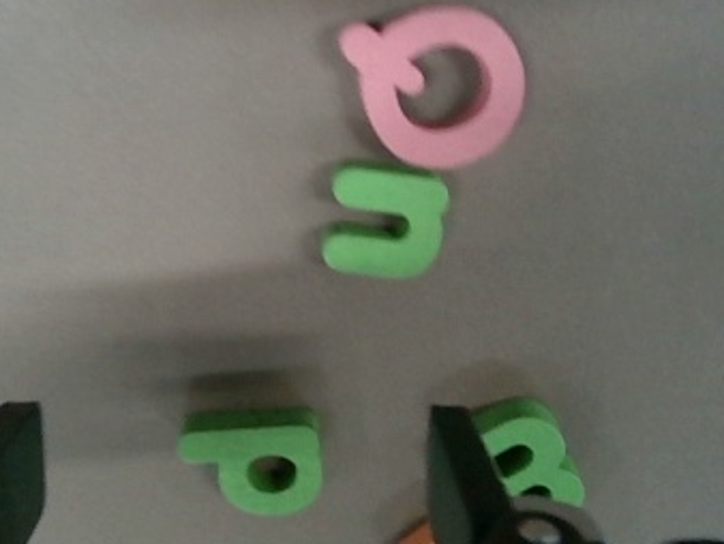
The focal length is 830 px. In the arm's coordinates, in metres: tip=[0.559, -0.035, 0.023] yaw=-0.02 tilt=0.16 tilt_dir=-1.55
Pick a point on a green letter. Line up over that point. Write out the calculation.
Green letter: at (260, 457)
Where the gripper would land: (239, 388)
Gap right in the picture: about 0.004 m
Gap up in the picture: about -0.017 m
Picture right, in the arm's axes = (cos(yaw), sin(yaw)) = (cos(-0.02), sin(-0.02)) = (1.000, -0.020)
Picture up, in the arm's axes = (-sin(yaw), cos(yaw)) = (0.020, 1.000)
Move = gap right * picture right + gap up * picture up = 0.004 * (1.000, -0.020) + (-0.017) * (0.020, 1.000) = (0.004, -0.017) m
New position = tip + move = (0.559, -0.035) + (0.004, -0.017) = (0.563, -0.052) m
Length of the move = sqrt(0.004^2 + (-0.017)^2) = 0.017 m
Lined up already (within 0.02 m)? 0.017 < 0.02, so yes
